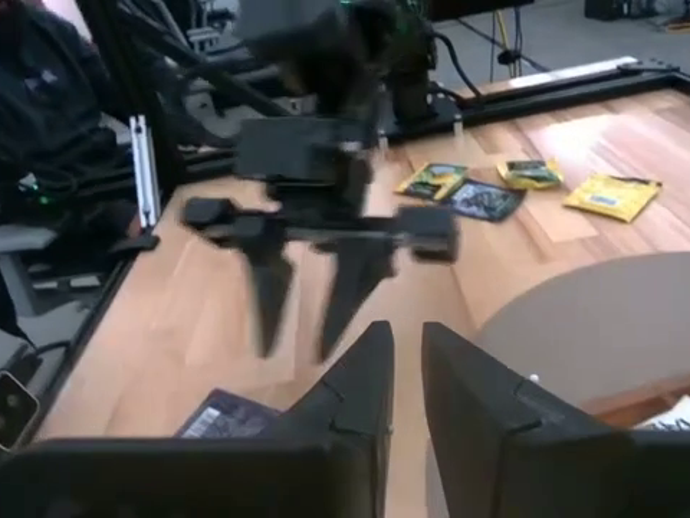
Question: Which is at a greater distance from the camera, pixel (518, 107) or pixel (348, 38)?
Answer: Looks like pixel (518, 107).

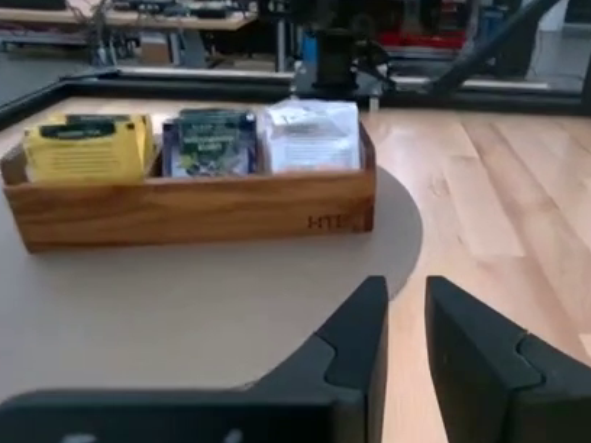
Question: Which is at a greater distance from the camera, pixel (76, 348) or pixel (500, 374)?
Answer: Looks like pixel (76, 348).

